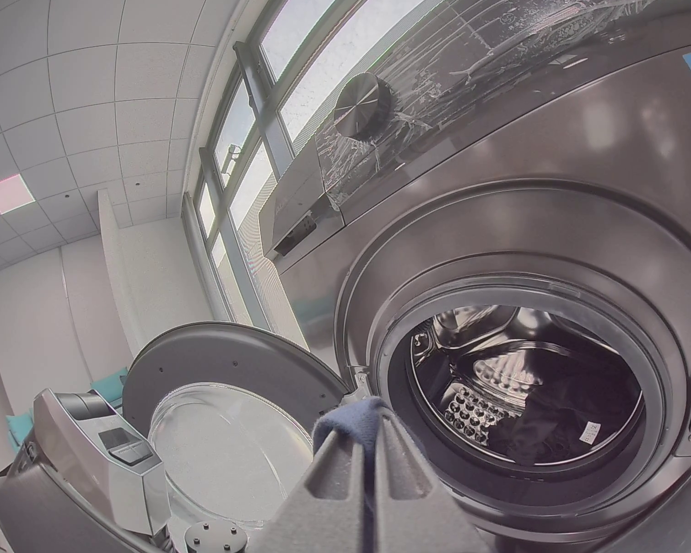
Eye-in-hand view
Query: I'd like to know the distance between the spot at pixel (520, 204) and the spot at pixel (543, 181). Answer in inches. Format: JSON
Result: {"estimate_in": 0.9}
Query: In terms of distance from the camera, does the spot at pixel (161, 203) exceed the spot at pixel (346, 353)? Format: JSON
Result: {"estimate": true}
Query: distance from camera to the spot at pixel (174, 249) (inches)? Format: JSON
Result: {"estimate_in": 137.6}
Query: What's the as-the-crow-flies distance from the spot at pixel (352, 84) to the spot at pixel (174, 249) (inches)? Format: JSON
Result: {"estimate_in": 172.8}
Query: What's the 3D distance the spot at pixel (500, 248) to the spot at pixel (346, 353) (inches)? Format: JSON
Result: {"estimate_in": 10.1}
